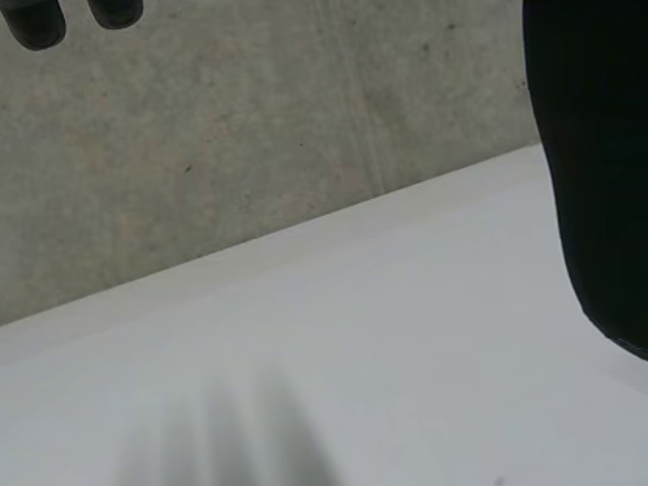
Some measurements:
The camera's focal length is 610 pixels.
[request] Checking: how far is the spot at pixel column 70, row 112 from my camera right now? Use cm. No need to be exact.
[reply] roughly 63 cm
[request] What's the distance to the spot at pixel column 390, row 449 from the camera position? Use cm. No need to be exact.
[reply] roughly 26 cm
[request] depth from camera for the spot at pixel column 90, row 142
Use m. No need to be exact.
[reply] roughly 0.64 m
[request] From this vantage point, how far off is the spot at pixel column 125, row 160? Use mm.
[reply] roughly 657 mm
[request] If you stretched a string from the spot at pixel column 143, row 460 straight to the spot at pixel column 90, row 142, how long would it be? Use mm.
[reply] roughly 436 mm
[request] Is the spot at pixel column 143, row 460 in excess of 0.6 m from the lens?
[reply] nope
